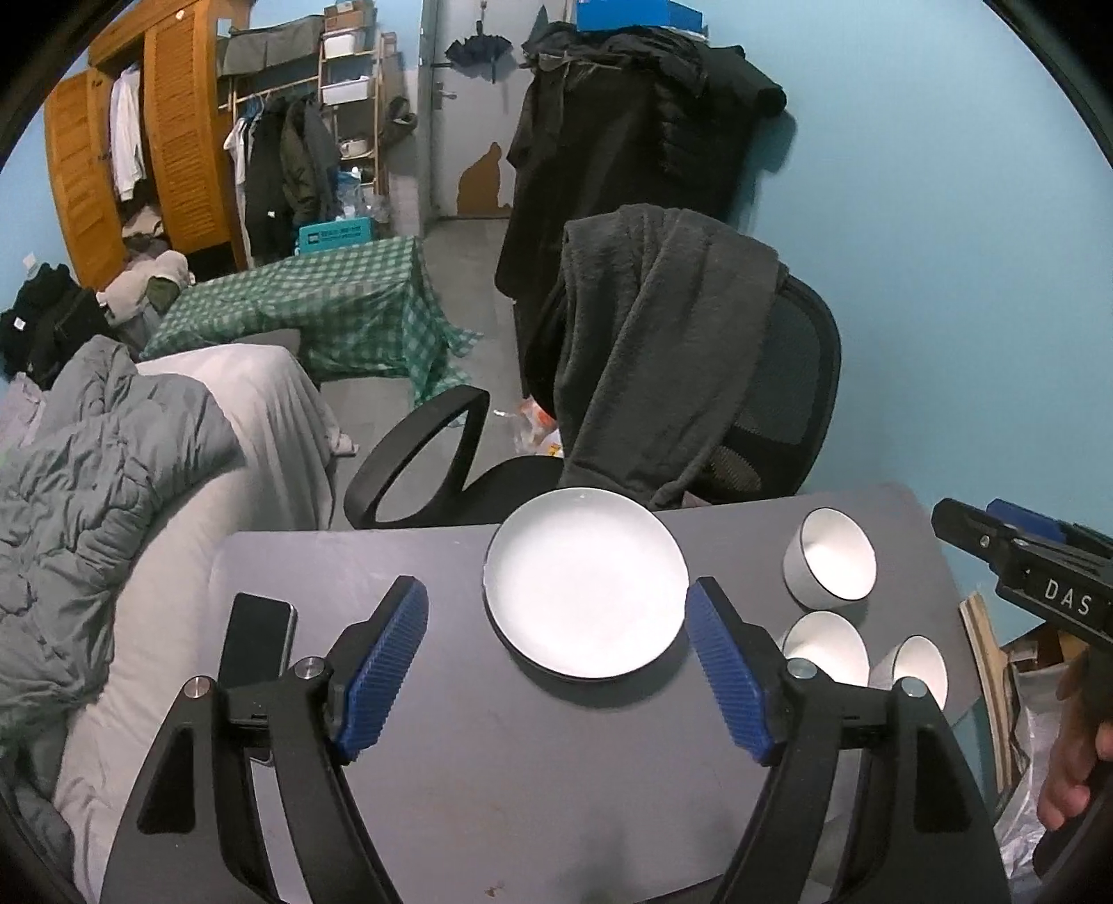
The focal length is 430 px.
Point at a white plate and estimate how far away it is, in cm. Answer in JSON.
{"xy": [586, 590], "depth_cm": 36.0}
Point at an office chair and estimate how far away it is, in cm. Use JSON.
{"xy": [766, 390], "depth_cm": 50.9}
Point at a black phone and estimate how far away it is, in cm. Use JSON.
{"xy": [253, 639], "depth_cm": 29.1}
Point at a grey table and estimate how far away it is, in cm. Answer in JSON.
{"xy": [486, 765], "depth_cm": 27.3}
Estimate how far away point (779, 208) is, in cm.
69.5
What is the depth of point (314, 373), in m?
1.35
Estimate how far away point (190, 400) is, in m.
0.65
